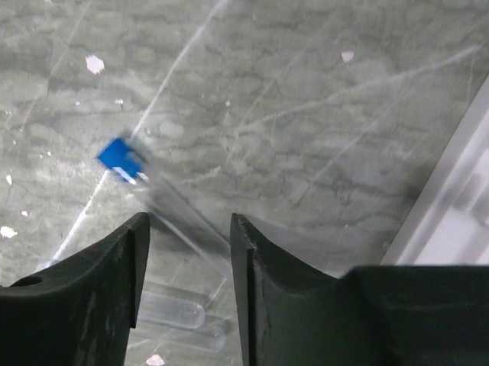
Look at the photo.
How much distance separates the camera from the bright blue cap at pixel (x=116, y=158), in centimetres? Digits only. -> 14.4
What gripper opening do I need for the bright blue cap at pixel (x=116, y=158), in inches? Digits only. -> 0.7
